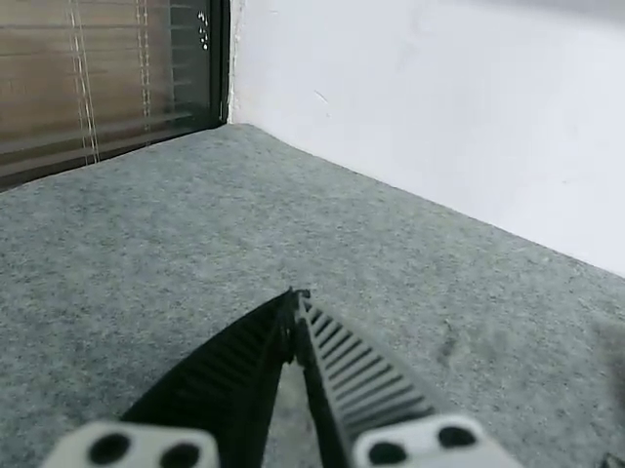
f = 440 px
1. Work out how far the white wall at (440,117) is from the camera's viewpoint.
From the lens, the white wall at (440,117) is about 0.427 metres away.
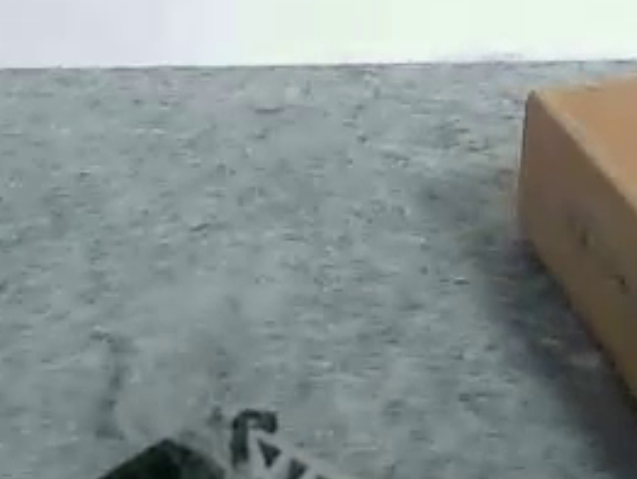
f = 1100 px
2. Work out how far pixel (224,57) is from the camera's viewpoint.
From the lens, pixel (224,57) is about 0.469 metres away.
